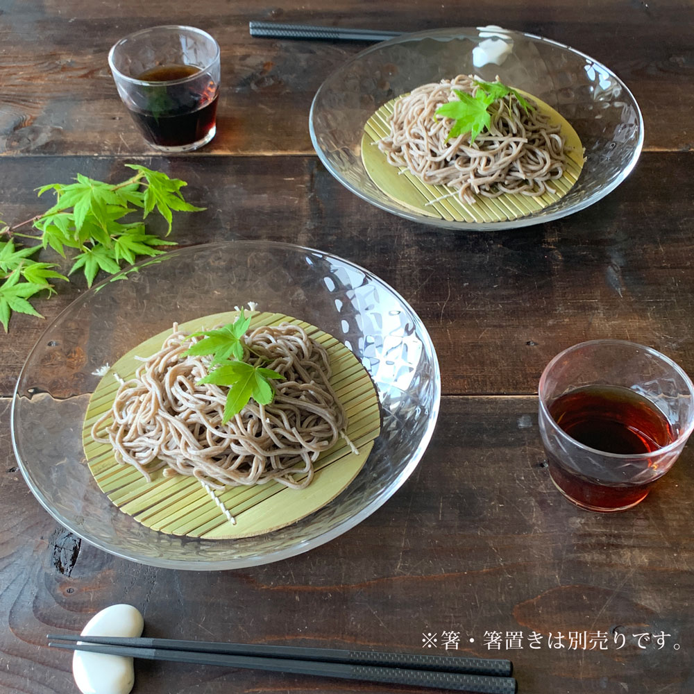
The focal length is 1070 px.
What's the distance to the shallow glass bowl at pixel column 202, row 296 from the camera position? I'd estimate 638 mm.
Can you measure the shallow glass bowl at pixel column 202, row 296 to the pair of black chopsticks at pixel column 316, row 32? Somewhere around 308 mm.
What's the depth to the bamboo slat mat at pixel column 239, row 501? It's roughly 555 mm from the lens.
